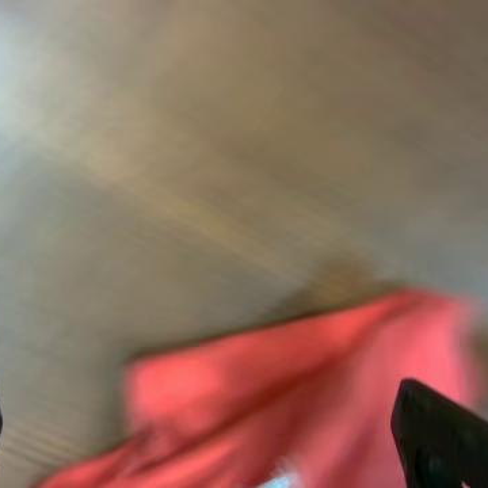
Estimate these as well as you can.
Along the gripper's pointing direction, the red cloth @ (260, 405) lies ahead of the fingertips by 10.5 cm.
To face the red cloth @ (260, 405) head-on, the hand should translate 3.4 cm right and 11.1 cm down.
